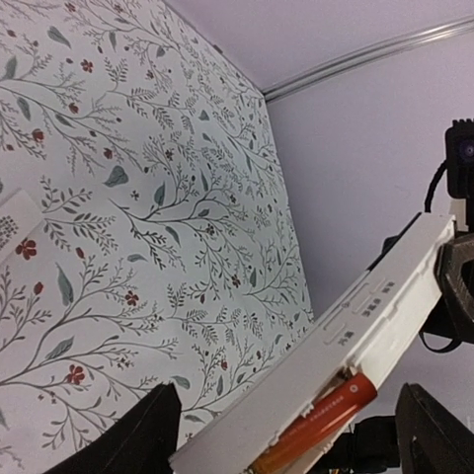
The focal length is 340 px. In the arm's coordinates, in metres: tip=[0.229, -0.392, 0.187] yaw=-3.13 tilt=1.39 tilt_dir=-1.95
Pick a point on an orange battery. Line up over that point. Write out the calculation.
Orange battery: pixel (337, 407)
Where the gripper would land: (288, 406)
Offset right in the image ≈ 0.000 m
Offset up in the image ≈ -0.002 m
Image right, in the arm's axes = (cos(yaw), sin(yaw)) = (cos(-3.13), sin(-3.13)) = (-1.000, -0.012)
Image up, in the arm's axes = (-sin(yaw), cos(yaw)) = (0.012, -1.000)
Move = offset right · image right + offset up · image up = 0.000 · (-1.000, -0.012) + (-0.002) · (0.012, -1.000) = (0.000, 0.002) m
New position = tip + move = (0.229, -0.392) + (0.000, 0.002) = (0.229, -0.390) m
Distance to move = √(0.000² + 0.002²) = 0.002 m
Already lined up (within 0.02 m)? 0.002 < 0.02, so yes
